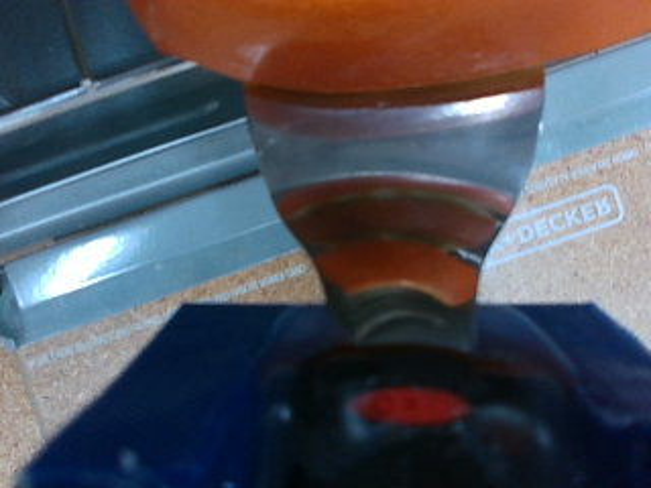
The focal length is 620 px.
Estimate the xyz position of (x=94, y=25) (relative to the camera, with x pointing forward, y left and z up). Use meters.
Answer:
(0.111, 0.043, 0.039)

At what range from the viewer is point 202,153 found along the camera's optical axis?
155 millimetres

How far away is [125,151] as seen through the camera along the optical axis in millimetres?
155

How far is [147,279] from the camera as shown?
16.9 cm

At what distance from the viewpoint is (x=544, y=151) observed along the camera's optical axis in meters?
0.173

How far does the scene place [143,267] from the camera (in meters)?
0.168

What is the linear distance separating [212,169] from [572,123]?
9.8 cm

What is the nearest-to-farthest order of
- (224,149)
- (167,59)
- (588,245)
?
(167,59)
(224,149)
(588,245)

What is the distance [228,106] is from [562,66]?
0.293ft

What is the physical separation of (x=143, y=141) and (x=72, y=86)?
4.5cm

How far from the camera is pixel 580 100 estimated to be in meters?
0.169

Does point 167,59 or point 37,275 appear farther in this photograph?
point 37,275

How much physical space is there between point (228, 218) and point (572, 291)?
135 mm

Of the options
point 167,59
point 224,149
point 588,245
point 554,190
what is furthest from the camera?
point 588,245

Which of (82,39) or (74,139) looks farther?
(74,139)

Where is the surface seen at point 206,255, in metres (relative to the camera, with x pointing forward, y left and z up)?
(0.168, 0.035, -0.003)

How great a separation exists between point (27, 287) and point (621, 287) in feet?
0.650

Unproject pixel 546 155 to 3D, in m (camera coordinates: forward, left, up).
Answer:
(0.173, -0.058, 0.024)

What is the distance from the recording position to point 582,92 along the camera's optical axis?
0.554ft

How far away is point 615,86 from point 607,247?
3.22 inches

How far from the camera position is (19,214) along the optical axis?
0.156 metres

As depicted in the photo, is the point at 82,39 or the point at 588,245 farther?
the point at 588,245

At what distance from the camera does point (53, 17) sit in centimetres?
11.2
